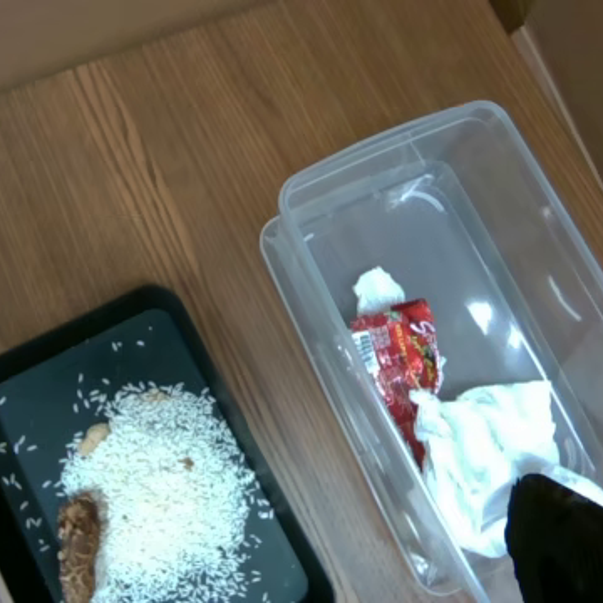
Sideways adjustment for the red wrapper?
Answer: Right 108 mm
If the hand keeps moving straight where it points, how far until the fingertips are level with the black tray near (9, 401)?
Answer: 257 mm
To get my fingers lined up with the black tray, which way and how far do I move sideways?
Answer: Left 179 mm
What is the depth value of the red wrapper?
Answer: 409 mm
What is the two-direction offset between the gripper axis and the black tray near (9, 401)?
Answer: Left 179 mm, then down 169 mm
